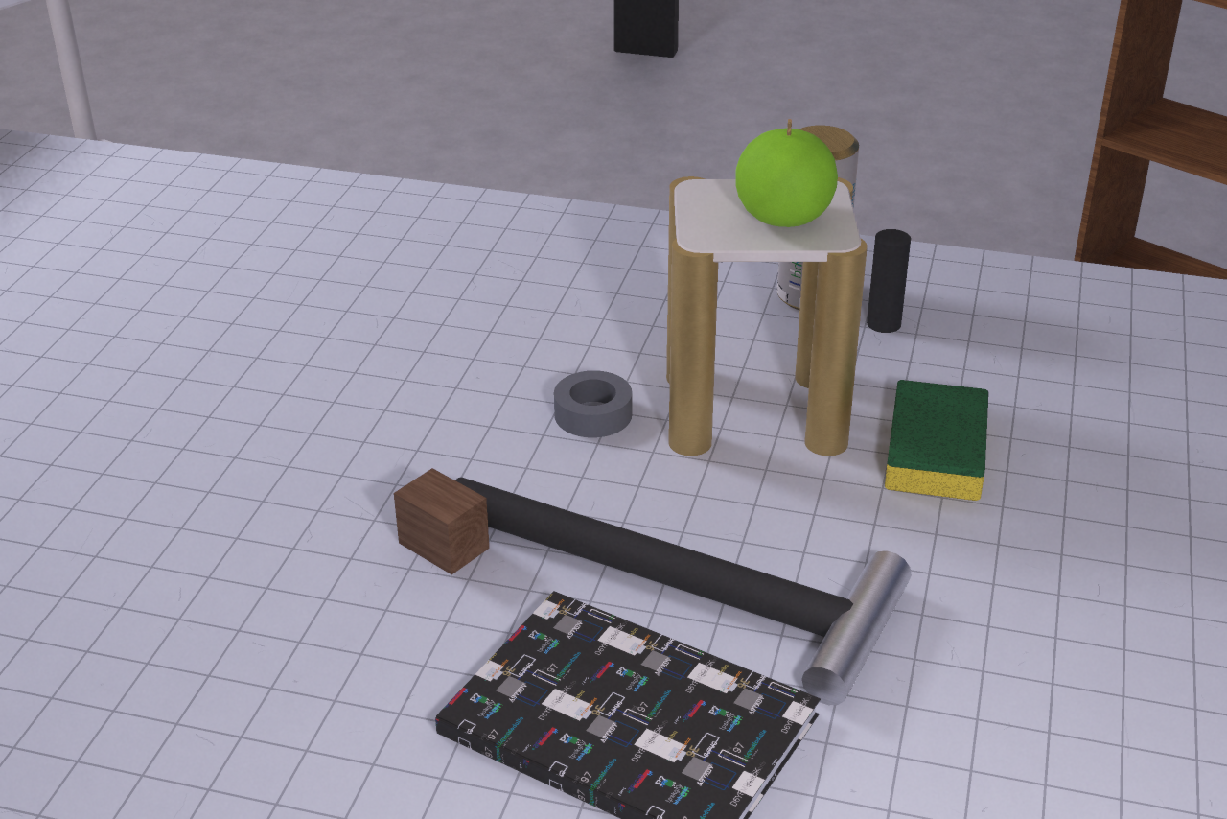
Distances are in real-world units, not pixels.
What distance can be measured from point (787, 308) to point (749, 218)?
21.3 cm

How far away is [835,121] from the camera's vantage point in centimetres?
335.5

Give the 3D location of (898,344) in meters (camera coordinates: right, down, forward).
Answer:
(0.211, -0.048, 1.207)

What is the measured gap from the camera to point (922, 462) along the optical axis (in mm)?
1046

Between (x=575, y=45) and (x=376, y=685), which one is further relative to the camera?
(x=575, y=45)

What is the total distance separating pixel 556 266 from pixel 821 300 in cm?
32.6

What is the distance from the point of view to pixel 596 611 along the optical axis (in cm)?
95.2

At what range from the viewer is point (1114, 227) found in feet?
7.855

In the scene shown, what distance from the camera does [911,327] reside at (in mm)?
1226

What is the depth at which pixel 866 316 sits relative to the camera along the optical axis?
123.9 centimetres

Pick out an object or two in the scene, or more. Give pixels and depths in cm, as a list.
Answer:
- hammer (725, 583): 95.9 cm

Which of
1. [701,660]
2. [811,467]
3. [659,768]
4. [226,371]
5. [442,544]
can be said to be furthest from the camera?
[226,371]

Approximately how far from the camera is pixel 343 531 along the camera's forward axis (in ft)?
3.388

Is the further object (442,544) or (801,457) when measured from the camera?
(801,457)

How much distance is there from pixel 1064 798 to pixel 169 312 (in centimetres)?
75.3

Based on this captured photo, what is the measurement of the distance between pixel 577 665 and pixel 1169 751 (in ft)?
1.063

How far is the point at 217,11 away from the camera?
12.685 ft

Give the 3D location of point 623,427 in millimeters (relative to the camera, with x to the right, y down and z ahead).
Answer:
(7, 12, 1121)
